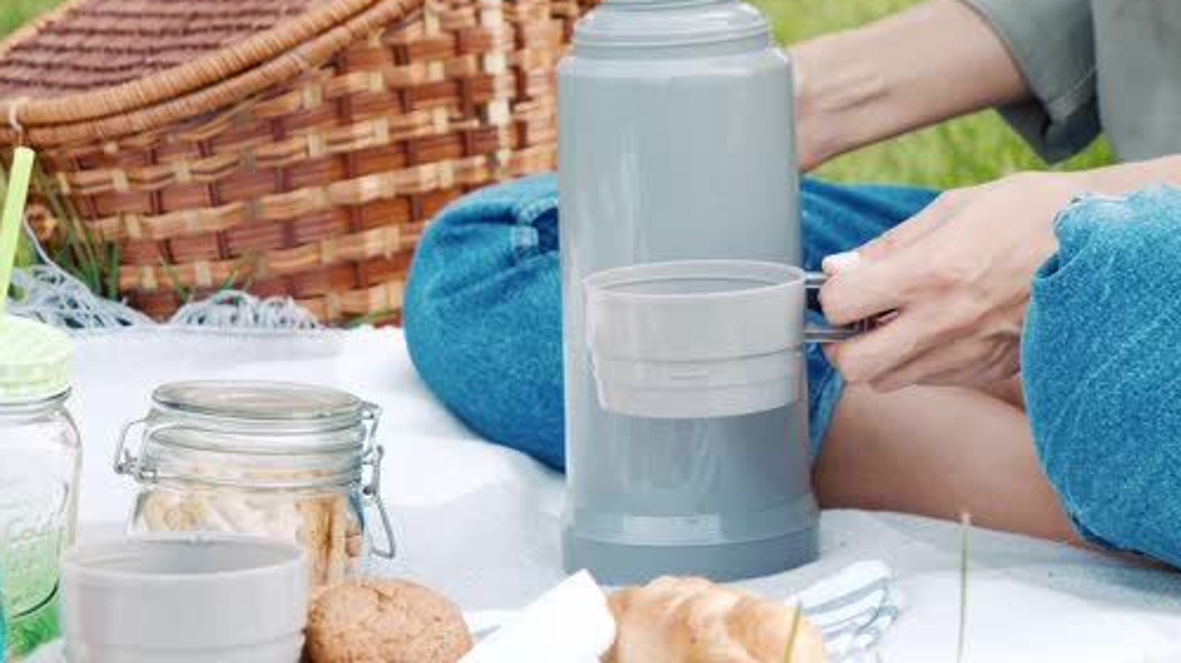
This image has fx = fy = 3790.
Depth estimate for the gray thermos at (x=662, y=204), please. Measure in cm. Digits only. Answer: 182.9
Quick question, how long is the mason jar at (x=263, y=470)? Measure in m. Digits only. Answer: 0.124
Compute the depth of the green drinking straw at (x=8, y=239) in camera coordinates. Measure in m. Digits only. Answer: 1.682
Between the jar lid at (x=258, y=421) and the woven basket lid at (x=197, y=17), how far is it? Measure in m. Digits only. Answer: 0.935
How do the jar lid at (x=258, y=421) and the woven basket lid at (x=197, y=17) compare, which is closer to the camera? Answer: jar lid
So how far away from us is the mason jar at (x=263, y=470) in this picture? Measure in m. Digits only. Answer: 1.752
